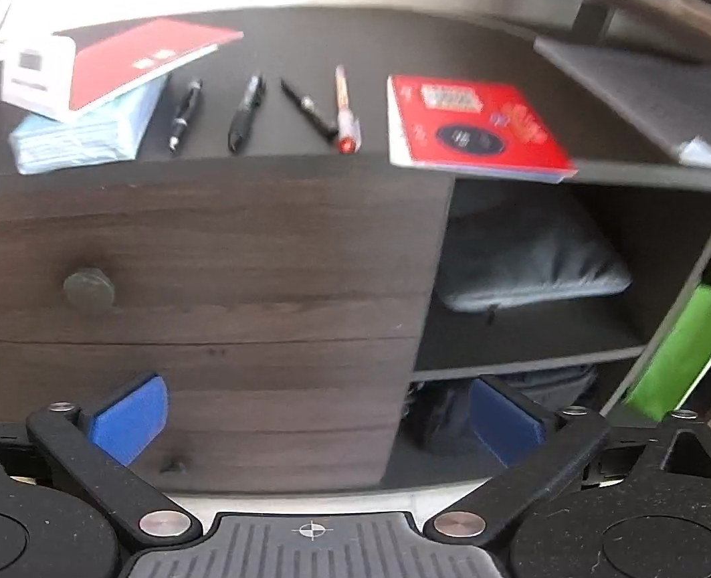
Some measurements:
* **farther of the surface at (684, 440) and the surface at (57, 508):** the surface at (684, 440)
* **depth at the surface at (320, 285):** 40.4 centimetres
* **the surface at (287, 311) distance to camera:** 42.0 centimetres
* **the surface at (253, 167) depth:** 32.0 centimetres
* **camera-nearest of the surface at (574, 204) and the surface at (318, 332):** the surface at (318, 332)
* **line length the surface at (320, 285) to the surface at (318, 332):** 5.8 centimetres
